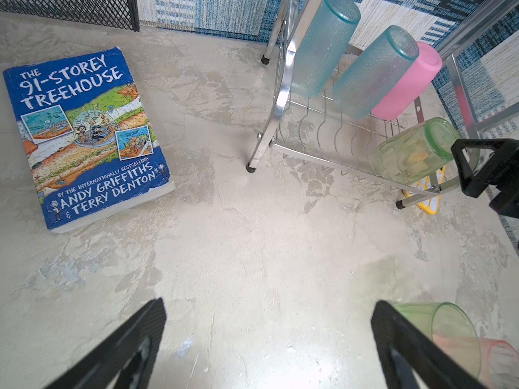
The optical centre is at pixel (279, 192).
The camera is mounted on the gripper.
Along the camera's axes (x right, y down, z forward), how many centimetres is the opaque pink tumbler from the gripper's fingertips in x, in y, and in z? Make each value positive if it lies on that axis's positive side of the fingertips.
[24.2, -22.3, 23.6]
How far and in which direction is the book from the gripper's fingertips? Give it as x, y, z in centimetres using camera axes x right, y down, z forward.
[-20.8, -9.8, 16.4]
